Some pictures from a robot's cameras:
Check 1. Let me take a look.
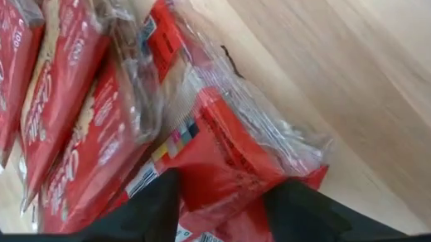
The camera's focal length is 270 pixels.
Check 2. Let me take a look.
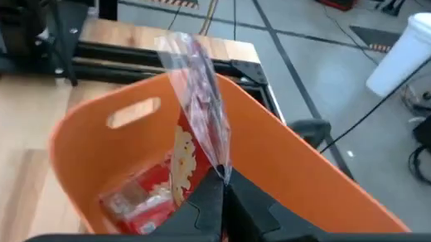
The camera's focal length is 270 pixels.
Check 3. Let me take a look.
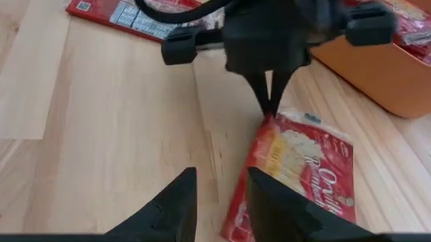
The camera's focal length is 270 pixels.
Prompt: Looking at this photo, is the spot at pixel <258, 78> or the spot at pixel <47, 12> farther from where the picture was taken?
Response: the spot at pixel <47, 12>

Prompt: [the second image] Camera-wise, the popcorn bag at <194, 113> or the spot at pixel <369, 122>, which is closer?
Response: the popcorn bag at <194, 113>

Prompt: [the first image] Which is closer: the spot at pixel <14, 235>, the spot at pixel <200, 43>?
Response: the spot at pixel <14, 235>

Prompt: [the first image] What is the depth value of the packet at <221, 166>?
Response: 9.6 cm

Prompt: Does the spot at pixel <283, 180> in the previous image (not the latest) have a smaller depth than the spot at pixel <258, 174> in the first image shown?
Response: no

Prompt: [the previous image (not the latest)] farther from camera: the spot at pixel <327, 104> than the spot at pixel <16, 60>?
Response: yes

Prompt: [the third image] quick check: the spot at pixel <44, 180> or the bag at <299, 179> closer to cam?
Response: the spot at pixel <44, 180>

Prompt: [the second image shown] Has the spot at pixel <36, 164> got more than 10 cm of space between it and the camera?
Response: yes

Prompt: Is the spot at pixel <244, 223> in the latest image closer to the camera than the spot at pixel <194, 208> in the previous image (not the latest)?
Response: no

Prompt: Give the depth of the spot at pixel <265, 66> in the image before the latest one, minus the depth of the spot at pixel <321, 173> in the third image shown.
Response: 197.3 cm

